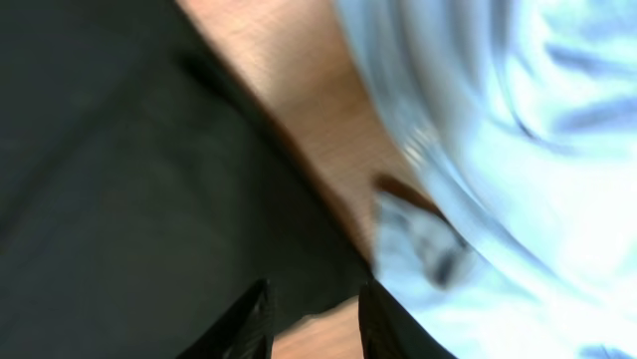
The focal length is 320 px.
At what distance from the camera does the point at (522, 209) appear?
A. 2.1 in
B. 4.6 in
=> B
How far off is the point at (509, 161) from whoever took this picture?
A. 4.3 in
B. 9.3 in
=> A
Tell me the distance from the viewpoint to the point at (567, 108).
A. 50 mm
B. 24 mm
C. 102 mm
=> C
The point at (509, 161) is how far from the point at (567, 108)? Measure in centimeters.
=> 2.3 cm
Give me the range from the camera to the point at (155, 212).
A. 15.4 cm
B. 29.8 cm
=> A
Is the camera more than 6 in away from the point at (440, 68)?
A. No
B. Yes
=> A
